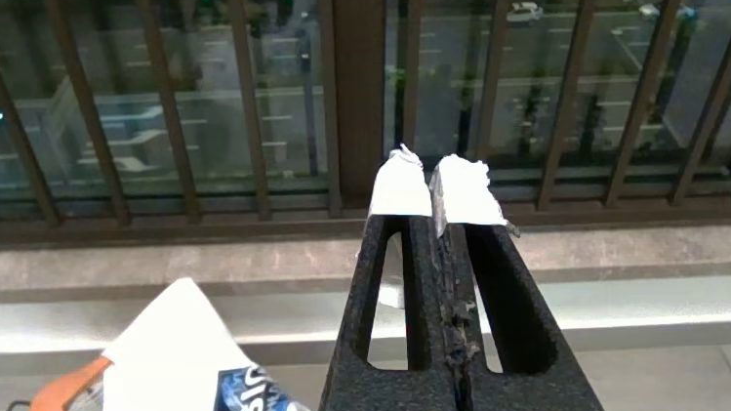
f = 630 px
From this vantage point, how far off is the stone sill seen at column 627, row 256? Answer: About 112.4 centimeters from the camera.
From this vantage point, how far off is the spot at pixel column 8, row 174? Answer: About 109.9 centimeters from the camera.
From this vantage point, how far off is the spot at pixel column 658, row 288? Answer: About 119.5 centimeters from the camera.
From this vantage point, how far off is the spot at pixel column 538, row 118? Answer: About 105.6 centimeters from the camera.
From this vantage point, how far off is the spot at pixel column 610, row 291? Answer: About 119.5 centimeters from the camera.
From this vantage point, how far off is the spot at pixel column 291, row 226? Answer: About 113.8 centimeters from the camera.
